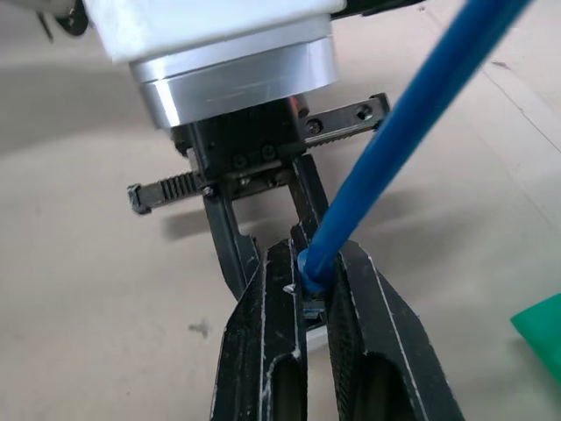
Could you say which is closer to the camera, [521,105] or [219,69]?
[219,69]

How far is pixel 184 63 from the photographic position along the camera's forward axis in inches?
2.66

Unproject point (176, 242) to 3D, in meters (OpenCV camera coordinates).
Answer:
(-0.045, 0.014, 0.156)

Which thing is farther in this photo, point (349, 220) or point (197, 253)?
point (197, 253)

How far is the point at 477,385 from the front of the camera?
0.125 meters

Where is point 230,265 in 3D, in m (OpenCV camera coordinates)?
(-0.017, 0.020, 0.126)

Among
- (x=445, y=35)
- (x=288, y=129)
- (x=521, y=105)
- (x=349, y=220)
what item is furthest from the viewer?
(x=521, y=105)

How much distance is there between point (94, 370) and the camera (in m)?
0.130

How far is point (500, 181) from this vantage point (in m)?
0.172

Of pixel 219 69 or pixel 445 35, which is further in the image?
pixel 219 69

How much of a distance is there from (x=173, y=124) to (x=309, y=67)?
0.106ft

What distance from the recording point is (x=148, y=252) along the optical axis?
15.4 centimetres

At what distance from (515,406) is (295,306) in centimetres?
11.1

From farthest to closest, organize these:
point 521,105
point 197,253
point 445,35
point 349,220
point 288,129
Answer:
1. point 521,105
2. point 197,253
3. point 288,129
4. point 349,220
5. point 445,35

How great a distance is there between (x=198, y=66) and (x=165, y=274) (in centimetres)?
10.3

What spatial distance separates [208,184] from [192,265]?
4.4cm

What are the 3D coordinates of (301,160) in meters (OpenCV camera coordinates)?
(0.010, -0.019, 0.133)

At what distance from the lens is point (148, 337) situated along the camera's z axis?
136 millimetres

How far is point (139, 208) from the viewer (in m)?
0.140

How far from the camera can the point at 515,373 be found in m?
0.127

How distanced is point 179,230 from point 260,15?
11.2cm

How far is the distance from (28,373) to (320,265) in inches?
4.94

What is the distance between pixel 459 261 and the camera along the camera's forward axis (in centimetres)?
15.0
